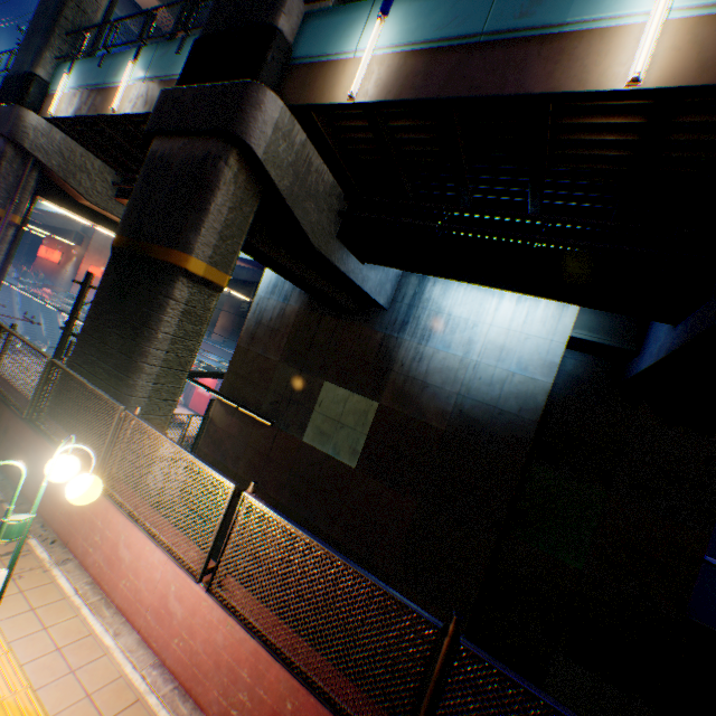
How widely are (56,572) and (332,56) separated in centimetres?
1097

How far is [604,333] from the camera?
492 inches

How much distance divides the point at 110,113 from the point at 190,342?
10061 millimetres

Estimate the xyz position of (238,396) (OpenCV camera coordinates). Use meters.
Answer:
(-6.37, 2.06, 19.14)

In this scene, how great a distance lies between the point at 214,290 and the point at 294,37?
259 inches

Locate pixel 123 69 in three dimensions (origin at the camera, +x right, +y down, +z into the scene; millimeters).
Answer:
(-8332, -10241, 12727)

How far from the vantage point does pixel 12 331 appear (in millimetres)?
7254

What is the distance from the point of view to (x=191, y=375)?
19703 millimetres

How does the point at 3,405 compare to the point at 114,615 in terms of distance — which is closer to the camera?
the point at 114,615

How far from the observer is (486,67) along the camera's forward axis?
646cm

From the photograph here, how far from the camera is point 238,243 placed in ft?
30.0

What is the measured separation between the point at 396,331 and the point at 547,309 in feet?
19.6

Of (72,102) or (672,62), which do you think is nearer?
(672,62)

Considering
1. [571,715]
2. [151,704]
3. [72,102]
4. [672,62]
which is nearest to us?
[571,715]

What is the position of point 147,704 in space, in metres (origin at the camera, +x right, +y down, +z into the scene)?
(-2.18, 3.57, 3.69)

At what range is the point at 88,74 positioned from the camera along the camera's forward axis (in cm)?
1396

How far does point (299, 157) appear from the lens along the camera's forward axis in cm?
930

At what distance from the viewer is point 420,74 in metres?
7.07

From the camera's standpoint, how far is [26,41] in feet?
52.5

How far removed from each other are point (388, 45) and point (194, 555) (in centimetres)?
997

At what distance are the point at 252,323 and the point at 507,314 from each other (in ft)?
42.7

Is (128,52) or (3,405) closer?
(3,405)

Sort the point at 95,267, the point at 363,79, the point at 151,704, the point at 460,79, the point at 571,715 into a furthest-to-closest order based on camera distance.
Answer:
the point at 95,267 → the point at 363,79 → the point at 460,79 → the point at 151,704 → the point at 571,715
